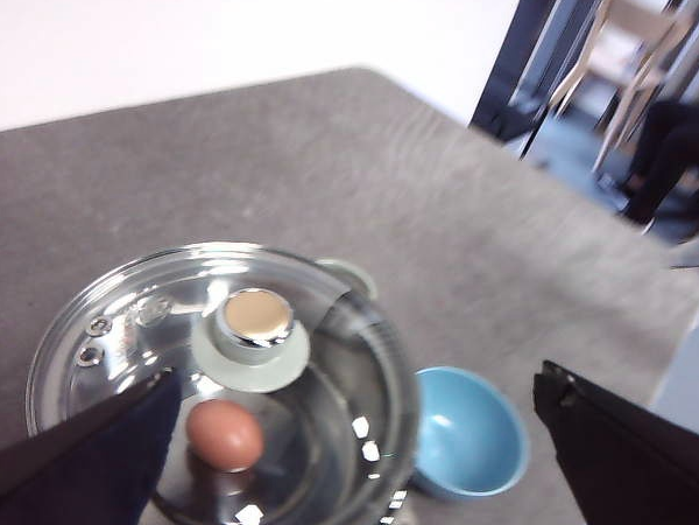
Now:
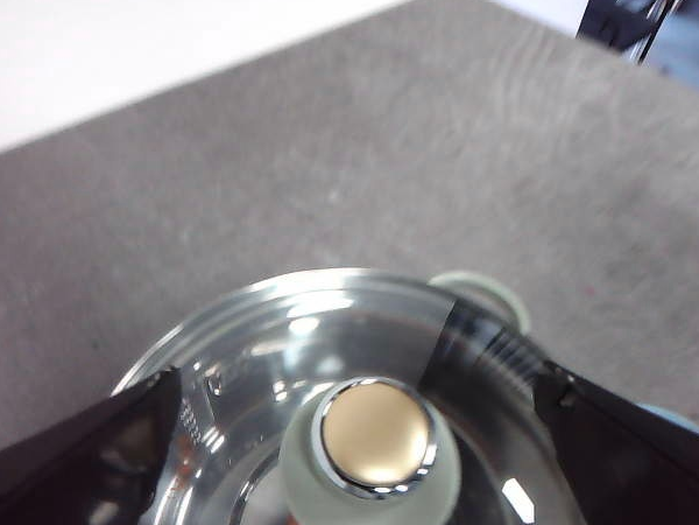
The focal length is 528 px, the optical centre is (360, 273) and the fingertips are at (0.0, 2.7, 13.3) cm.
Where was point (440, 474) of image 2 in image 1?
[294, 352]
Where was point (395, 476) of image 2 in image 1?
[266, 338]
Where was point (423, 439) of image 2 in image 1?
[283, 325]
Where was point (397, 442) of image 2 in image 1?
[269, 324]
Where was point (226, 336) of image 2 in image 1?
[157, 280]
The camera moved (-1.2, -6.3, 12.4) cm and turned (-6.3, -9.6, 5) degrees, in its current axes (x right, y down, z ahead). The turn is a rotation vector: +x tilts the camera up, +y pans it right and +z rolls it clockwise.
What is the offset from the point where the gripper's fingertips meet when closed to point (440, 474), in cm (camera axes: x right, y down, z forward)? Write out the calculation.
In image 1: (294, 352)
Lens distortion: small
With the camera's turn undone = (294, 352) rotated by (6.3, 9.6, -5) degrees = (388, 295)
Disparity in y = 295 - 474 = -179 px
Pixels from centre = 295 - 273 = 22 px
Depth = (focal length * move down - pixels from centre * move ahead) / disparity = (528 * (-6.3) - 22 * 12.4) / (-179) = (-3326.4 - 272.8) / (-179) = -3599.2 / (-179) = 20.1 cm
Right of the camera = (x - centre x) * depth / focal length = (440 - 360) * 20.1 / 528 = 3.0 cm
Down from the camera = (y - centre y) * depth / focal length = (474 - 273) * 20.1 / 528 = 7.7 cm
From the fingertips = (right, down, depth) - fingertips = (3.0, 7.7, 20.1) - (0.0, 2.7, 13.3) = (3.0, 5.0, 6.8) cm
Between the fingers? no
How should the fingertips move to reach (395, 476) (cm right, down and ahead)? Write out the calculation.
In image 1: (266, 338)
Lens distortion: small
With the camera's turn undone = (266, 338) rotated by (6.3, 9.6, -5) degrees = (359, 283)
Disparity in y = 283 - 476 = -193 px
Pixels from centre = 283 - 273 = 10 px
Depth = (focal length * move down - pixels from centre * move ahead) / disparity = (528 * (-6.3) - 10 * 12.4) / (-193) = (-3326.4 - 124) / (-193) = -3450.4 / (-193) = 17.9 cm
Right of the camera = (x - centre x) * depth / focal length = (395 - 360) * 17.9 / 528 = 1.2 cm
Down from the camera = (y - centre y) * depth / focal length = (476 - 273) * 17.9 / 528 = 6.9 cm
From the fingertips = (right, down, depth) - fingertips = (1.2, 6.9, 17.9) - (0.0, 2.7, 13.3) = (1.2, 4.2, 4.6) cm
Between the fingers? no
